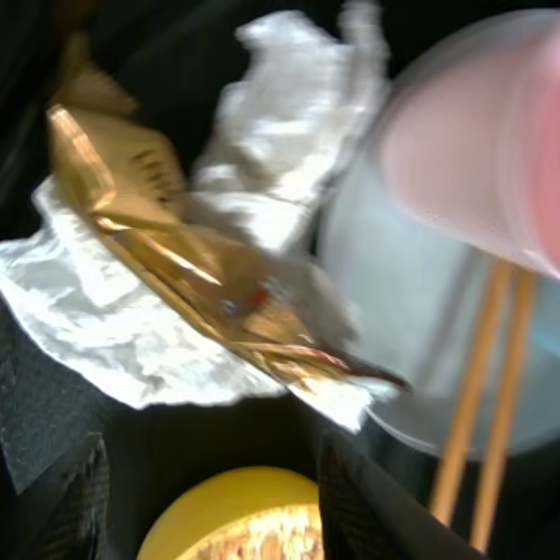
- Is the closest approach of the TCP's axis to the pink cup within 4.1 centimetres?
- No.
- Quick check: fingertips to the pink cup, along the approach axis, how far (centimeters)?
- About 6.0 centimetres.
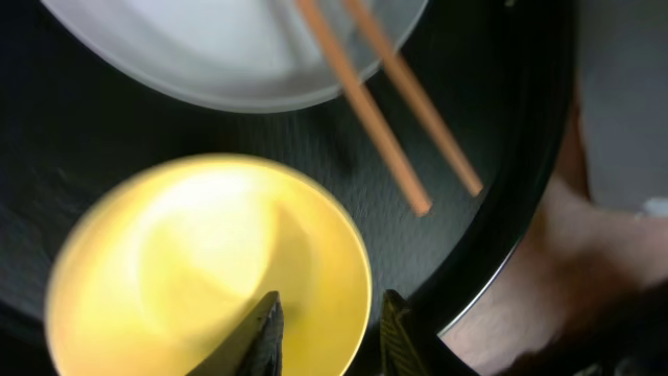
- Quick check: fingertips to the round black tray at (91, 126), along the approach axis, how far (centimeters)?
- About 7.9 centimetres.
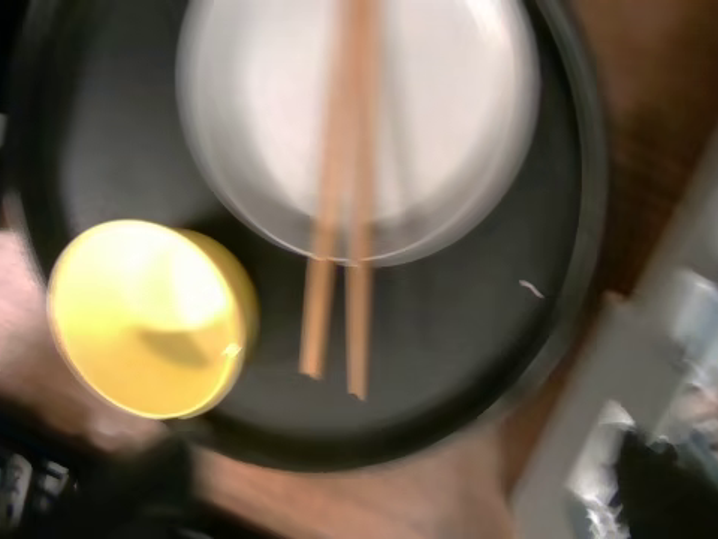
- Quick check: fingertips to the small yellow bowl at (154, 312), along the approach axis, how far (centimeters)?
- About 21.7 centimetres.
